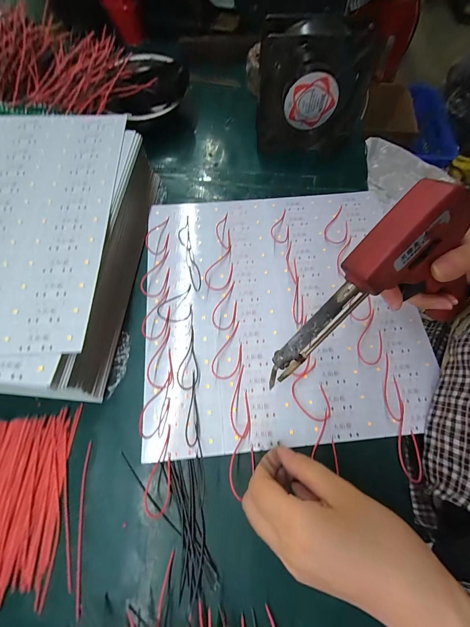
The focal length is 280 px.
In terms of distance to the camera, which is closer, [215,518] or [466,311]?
[215,518]

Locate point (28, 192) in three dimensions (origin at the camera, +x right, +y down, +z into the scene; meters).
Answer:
(-0.199, -0.116, 0.266)

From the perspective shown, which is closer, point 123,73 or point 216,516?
point 216,516

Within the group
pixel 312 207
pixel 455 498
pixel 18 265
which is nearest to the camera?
pixel 455 498

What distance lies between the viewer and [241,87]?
411 mm

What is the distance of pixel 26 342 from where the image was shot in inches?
8.25

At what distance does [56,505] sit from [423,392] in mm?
327

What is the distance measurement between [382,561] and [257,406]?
0.126 metres

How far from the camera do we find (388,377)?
0.848 ft

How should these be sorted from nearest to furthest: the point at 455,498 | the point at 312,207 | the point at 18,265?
the point at 455,498 < the point at 18,265 < the point at 312,207

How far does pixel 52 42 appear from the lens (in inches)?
13.31

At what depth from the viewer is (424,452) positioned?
23.4cm

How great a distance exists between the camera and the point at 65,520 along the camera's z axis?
21.8cm

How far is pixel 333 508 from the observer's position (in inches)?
6.86

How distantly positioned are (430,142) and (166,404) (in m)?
1.338

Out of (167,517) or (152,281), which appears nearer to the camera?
(167,517)

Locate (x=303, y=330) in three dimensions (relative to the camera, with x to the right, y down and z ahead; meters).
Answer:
(0.050, 0.013, 0.204)

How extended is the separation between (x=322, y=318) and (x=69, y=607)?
0.279 metres

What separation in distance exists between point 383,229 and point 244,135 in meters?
0.290

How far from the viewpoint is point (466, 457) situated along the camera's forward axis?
0.198m

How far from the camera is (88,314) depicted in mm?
220

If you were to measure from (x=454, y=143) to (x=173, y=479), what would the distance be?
1433mm

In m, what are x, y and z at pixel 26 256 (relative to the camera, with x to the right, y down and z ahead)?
(-0.182, -0.049, 0.240)
